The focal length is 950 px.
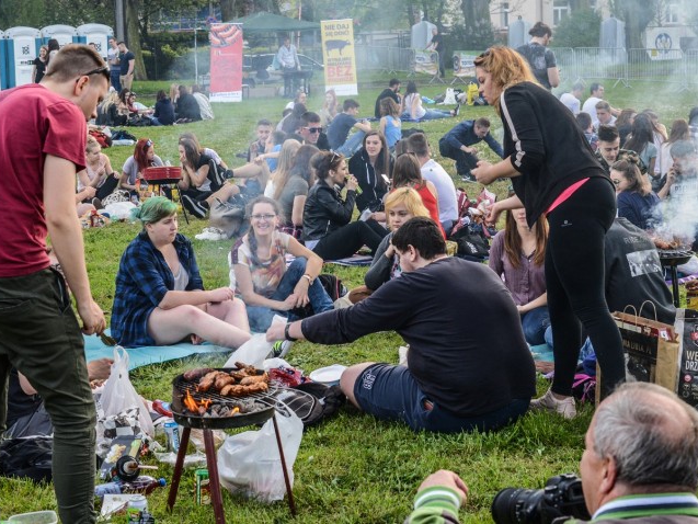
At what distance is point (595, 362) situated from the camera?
5.74 m

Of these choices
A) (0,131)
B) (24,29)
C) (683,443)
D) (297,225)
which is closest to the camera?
(683,443)

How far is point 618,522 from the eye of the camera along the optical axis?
2.13m

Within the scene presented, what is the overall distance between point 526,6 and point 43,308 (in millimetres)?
49908

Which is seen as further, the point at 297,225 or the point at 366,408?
the point at 297,225

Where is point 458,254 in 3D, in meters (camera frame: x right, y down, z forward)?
(1.11, -0.07, 9.67)

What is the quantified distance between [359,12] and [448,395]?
36.0 meters

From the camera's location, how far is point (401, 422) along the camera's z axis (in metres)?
5.35

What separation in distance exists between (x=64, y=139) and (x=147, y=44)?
38.4 metres

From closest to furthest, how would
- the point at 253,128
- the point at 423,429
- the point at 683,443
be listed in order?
the point at 683,443 → the point at 423,429 → the point at 253,128

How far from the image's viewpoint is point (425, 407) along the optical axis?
5.18 meters

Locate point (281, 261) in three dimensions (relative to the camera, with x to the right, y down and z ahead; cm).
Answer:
(-58, 0, 809)

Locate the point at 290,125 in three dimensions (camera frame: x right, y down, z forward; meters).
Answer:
(-0.97, -2.28, 15.90)

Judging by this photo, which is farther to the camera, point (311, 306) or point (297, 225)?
point (297, 225)

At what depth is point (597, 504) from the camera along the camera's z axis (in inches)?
91.8

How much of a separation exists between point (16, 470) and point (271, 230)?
348 centimetres

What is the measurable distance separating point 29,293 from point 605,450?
211cm

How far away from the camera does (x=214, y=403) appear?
163 inches

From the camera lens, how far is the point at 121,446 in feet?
16.1

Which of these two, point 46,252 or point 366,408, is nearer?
point 46,252

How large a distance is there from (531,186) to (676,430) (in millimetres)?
2918

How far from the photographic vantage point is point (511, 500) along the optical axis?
2721mm

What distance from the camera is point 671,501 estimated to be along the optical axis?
2.19 m
